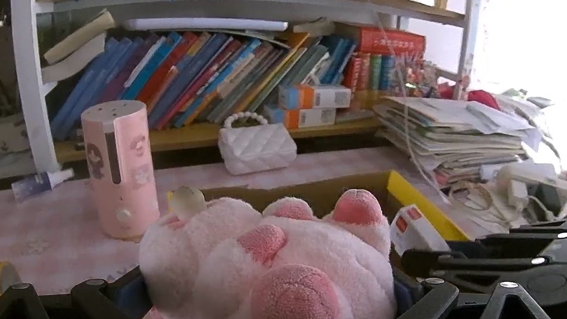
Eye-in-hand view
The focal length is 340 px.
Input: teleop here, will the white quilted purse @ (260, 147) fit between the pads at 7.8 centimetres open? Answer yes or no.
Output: No.
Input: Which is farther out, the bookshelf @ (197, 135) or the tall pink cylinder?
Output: bookshelf
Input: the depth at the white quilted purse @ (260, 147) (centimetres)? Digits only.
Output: 57.6
